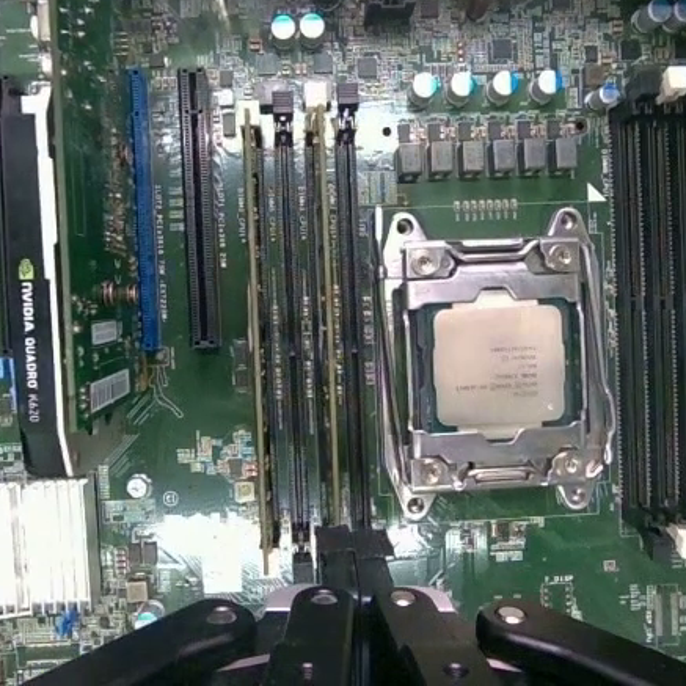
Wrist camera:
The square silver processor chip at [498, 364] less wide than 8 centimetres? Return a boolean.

true

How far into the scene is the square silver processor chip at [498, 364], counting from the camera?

20 centimetres

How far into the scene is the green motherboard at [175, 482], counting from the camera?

21 centimetres

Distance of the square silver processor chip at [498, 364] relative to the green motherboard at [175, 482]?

11 centimetres

